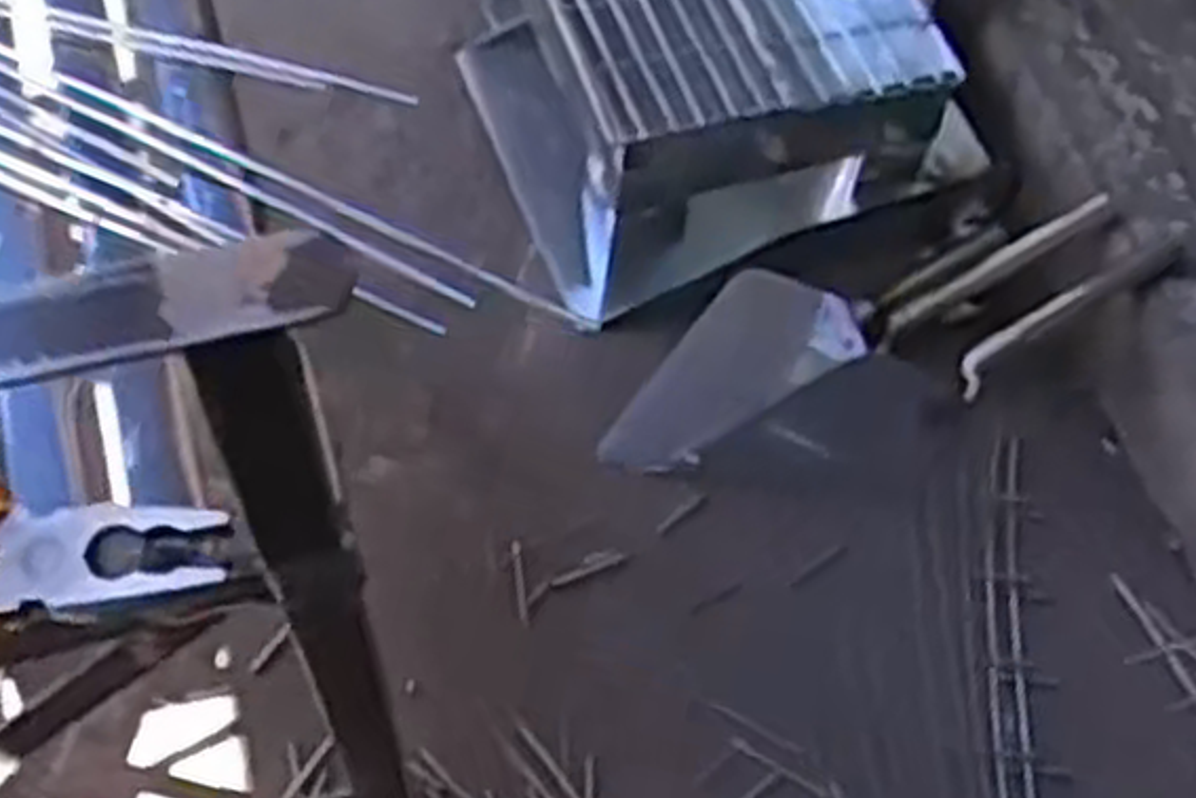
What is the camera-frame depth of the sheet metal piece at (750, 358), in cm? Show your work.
Edge pixels: (597, 457), (848, 301)
Physical size across the view ≈ 18.6 cm
Size in the image = sqrt((848 - 597)^2 + (457 - 301)^2) = 296 px
Focal length ≈ 1550 px
Distance = focal length * physical size / size in the image = 1550 * 18.6 / 296 = 97.4 cm
